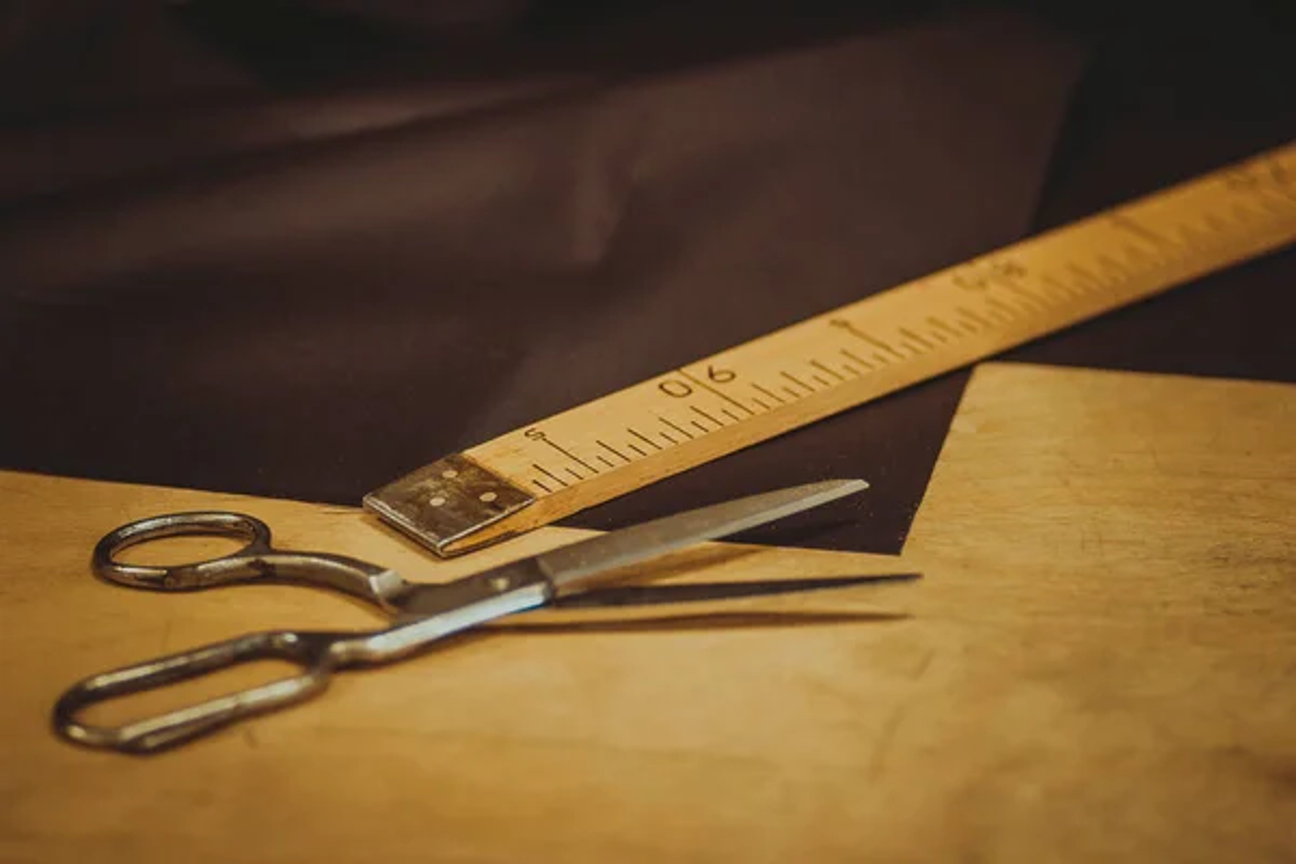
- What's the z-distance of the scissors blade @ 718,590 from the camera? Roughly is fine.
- I'd estimate 76 cm.
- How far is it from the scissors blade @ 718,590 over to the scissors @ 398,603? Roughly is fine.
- My estimate is 8 cm.
